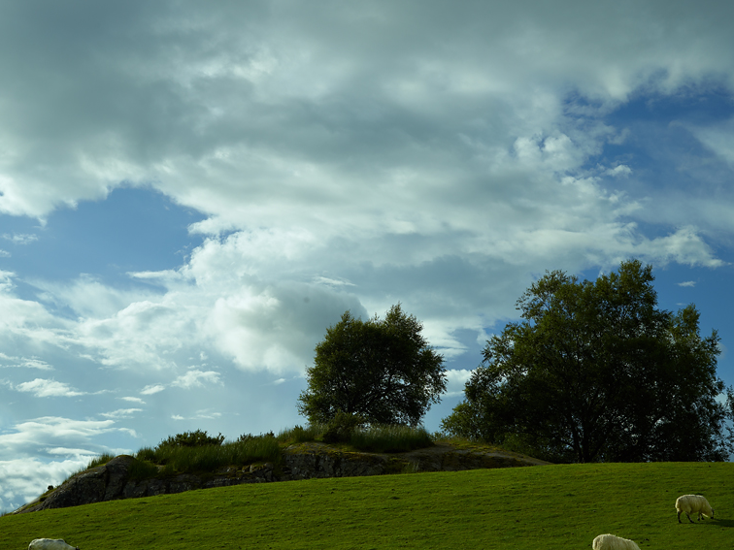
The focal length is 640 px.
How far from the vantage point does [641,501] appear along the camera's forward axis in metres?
24.4

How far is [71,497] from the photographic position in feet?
113

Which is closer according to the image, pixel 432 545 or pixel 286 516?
pixel 432 545

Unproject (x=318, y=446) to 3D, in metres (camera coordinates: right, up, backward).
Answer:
(-3.05, -10.90, -40.26)

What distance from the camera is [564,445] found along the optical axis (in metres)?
54.1

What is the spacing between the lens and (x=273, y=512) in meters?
26.3

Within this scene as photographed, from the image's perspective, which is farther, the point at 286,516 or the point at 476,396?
the point at 476,396

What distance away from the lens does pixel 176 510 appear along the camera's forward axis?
27491 millimetres

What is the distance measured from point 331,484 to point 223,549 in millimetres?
8687

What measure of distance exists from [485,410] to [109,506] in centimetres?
3304

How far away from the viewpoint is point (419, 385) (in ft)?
208

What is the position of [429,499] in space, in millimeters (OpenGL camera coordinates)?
(2586, -9323, -26562)

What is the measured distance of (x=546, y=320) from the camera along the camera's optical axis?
54.3 metres

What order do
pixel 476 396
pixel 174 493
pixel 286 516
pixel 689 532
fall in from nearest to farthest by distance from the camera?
pixel 689 532 → pixel 286 516 → pixel 174 493 → pixel 476 396

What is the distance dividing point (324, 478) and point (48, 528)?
43.1ft

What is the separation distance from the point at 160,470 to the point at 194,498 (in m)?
8.50

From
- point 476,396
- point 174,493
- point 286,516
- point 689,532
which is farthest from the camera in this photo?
point 476,396

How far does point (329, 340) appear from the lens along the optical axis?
61.9 meters

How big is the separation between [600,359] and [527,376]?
5954mm

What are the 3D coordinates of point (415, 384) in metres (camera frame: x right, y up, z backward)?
(4.71, -10.87, -63.15)

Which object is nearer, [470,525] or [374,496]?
[470,525]

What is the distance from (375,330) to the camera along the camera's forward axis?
62.2m

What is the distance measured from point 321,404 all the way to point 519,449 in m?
19.0
